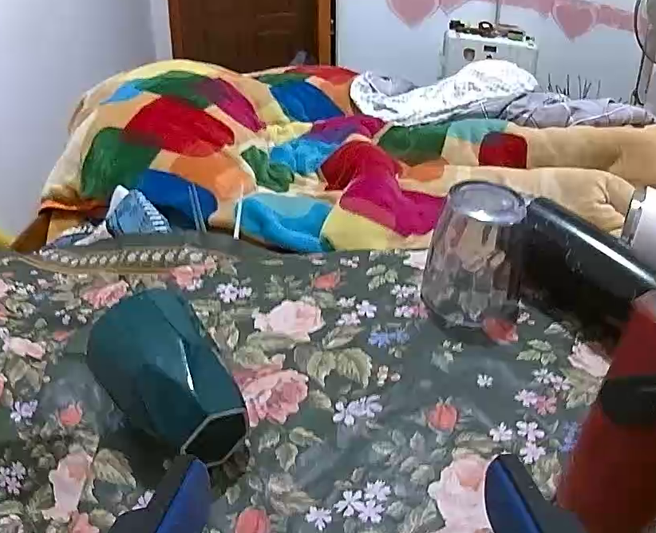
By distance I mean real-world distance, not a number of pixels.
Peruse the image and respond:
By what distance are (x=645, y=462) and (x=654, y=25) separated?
1880 mm

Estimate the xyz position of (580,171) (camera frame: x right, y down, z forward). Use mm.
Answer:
(378, -155, 667)

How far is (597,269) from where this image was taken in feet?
0.978

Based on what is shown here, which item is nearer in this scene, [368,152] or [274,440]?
[274,440]

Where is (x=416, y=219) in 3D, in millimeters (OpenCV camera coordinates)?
(113, -61, 623)

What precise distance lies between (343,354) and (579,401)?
0.507ft

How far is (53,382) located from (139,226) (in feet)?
0.990

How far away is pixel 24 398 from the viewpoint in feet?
1.038

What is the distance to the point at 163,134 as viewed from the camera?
0.700 metres

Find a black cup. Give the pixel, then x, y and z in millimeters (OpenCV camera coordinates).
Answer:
(586, 270), at (176, -2, 304)

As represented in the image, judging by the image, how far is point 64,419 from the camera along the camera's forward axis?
0.303 meters

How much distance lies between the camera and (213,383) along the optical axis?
0.234 m

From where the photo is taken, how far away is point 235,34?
2538 mm

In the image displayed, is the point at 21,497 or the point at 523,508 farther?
the point at 21,497

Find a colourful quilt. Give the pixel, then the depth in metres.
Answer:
[266, 142], 0.860 metres

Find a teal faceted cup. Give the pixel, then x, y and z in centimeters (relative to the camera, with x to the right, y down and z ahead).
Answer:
(167, 371), at (-7.9, 4.9, 22.7)

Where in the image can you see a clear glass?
(468, 254)

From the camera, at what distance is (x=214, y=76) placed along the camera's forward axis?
90.7 cm

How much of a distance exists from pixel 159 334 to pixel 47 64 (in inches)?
71.45

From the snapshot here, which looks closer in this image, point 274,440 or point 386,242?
point 274,440

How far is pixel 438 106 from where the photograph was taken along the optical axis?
38.44 inches
